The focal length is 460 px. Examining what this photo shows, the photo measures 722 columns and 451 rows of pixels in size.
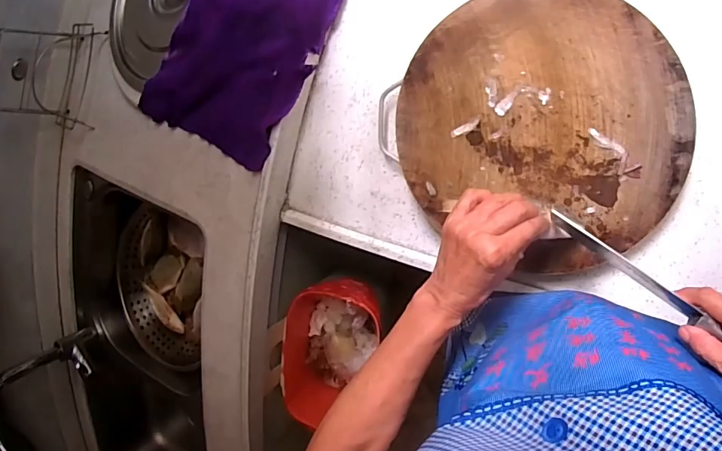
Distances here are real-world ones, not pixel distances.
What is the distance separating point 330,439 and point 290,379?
404mm

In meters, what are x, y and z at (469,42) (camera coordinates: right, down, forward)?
(0.106, -0.198, 0.462)

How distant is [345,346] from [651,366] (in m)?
0.598

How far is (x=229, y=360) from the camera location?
25.46 inches

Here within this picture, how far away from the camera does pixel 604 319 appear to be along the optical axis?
1.094ft

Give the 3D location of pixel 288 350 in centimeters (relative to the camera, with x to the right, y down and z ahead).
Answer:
(-13.0, 20.1, 75.3)

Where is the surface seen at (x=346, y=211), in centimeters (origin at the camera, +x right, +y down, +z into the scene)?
(-1.9, -1.7, 58.8)

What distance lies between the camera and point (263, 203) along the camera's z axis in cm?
57.5

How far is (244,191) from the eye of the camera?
592 millimetres

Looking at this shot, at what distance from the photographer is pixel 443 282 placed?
40.4 cm

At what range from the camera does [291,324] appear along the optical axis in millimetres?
737

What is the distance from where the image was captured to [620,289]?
18.64 inches

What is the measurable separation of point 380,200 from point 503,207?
21.1 cm

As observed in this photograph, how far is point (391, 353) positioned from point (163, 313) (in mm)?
676

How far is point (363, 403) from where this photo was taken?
1.276 feet

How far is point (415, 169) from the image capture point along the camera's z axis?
50.6 cm
